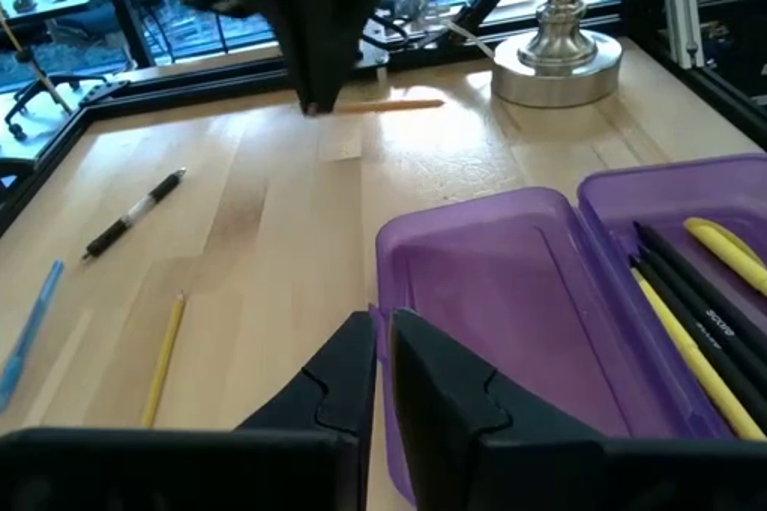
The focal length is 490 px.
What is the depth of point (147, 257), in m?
0.435
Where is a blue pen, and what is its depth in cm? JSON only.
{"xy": [17, 359], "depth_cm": 36.7}
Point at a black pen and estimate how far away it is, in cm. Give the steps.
Position in the image: (116, 230)
Edge pixels: (83, 259), (185, 171)
Apparent size = √((185 - 83)² + (259 - 171)²) = 135 px
Actual size ≈ 14.0 cm
Depth = focal length × actual size / apparent size = 490 × 14.0 / 135 = 50.8 cm
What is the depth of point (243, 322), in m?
0.356
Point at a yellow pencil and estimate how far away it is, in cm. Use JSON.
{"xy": [180, 299], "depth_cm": 38.4}
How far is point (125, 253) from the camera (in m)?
0.445
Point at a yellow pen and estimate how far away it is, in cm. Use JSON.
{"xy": [724, 399], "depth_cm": 24.4}
